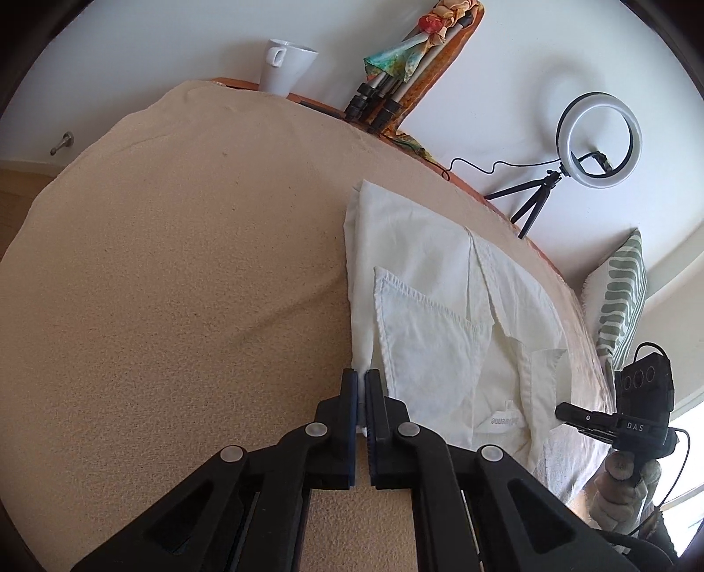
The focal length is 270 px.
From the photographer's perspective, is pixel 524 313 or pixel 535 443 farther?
pixel 524 313

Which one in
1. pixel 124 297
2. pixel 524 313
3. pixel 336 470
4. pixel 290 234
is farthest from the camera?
pixel 524 313

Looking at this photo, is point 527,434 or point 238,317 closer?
point 238,317

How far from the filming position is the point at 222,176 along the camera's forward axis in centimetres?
17.4

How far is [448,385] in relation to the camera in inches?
5.57

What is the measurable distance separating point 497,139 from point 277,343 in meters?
0.578

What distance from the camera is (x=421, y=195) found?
1.073ft

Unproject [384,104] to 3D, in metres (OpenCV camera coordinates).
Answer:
(0.048, -0.324, 0.352)

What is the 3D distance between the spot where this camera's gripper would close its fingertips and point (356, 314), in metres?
0.030

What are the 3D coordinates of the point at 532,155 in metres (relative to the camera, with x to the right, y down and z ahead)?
(0.404, -0.335, 0.451)

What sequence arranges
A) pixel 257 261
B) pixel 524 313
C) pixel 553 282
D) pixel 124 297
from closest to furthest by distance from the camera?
pixel 124 297
pixel 257 261
pixel 524 313
pixel 553 282

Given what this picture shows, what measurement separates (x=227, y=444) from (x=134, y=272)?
0.335ft

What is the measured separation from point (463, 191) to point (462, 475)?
19.88 inches

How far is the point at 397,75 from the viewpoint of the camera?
30.5 centimetres

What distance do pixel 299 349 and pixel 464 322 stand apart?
0.106m

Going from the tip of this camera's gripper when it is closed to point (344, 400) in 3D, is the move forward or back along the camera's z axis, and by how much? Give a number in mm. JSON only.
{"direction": "back", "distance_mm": 37}

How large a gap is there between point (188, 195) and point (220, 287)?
3.10 inches

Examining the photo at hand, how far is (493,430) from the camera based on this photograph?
6.56 inches

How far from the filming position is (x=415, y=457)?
2.62 inches

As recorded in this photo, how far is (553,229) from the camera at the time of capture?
0.627 metres

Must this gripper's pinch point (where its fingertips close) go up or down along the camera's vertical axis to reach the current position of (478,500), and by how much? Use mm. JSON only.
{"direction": "down", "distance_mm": 20}

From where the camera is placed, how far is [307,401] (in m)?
0.130

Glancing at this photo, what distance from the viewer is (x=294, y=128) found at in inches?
10.32

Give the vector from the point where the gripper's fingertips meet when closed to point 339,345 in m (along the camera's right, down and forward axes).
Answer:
(-0.009, -0.010, 0.026)

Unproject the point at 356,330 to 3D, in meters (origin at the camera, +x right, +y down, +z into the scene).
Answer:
(0.001, 0.014, 0.137)

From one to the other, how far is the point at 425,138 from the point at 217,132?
0.405 m

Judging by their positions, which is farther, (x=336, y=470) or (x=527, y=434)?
(x=527, y=434)
